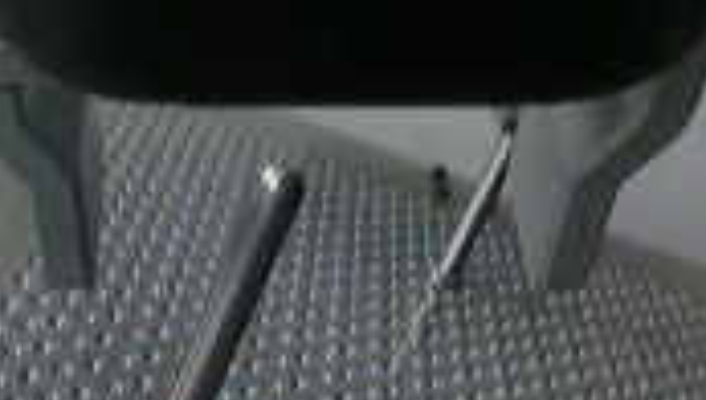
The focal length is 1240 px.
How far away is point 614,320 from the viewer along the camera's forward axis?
68.2 cm

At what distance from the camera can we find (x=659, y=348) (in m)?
0.672

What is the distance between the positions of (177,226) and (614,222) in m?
0.787

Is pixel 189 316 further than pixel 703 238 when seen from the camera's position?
No

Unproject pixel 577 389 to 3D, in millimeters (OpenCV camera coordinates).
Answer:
(104, 89, 595)

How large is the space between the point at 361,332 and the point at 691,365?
0.204m

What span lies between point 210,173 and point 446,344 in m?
0.159

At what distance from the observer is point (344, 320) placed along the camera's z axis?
0.567m

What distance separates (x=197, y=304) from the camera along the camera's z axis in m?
0.530

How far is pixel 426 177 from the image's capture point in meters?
0.769

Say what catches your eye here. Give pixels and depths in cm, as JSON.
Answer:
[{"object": "upright post", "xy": [210, 377], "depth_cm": 30.1}]

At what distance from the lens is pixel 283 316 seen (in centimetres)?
55.1

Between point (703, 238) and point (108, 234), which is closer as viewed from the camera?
point (108, 234)

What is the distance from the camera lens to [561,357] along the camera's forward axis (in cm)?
62.2

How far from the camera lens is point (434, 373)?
1.823ft

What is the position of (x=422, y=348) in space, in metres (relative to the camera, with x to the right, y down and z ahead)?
(0.031, 0.068, 0.571)

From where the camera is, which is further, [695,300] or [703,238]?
[703,238]
